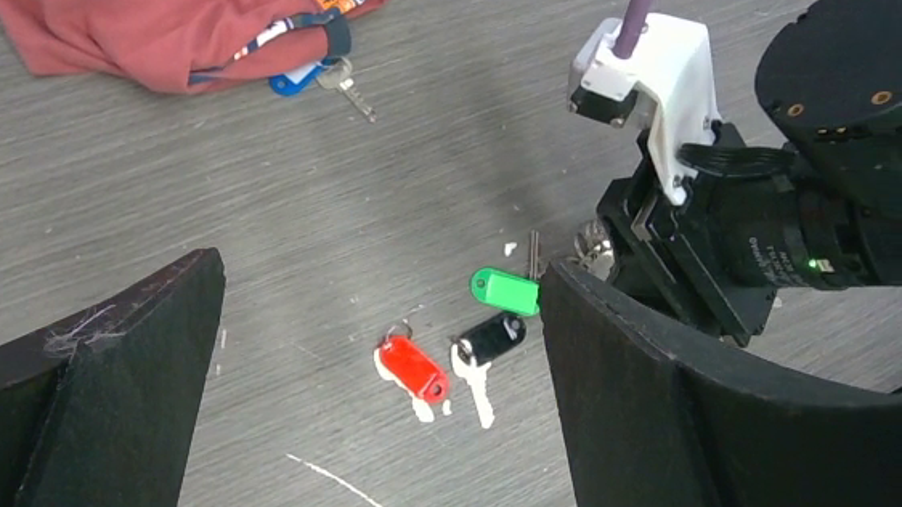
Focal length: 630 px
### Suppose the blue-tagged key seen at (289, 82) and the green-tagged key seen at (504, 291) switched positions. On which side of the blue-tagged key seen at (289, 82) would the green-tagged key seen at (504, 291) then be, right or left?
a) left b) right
a

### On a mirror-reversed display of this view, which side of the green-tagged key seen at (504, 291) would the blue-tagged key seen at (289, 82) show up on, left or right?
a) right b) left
a

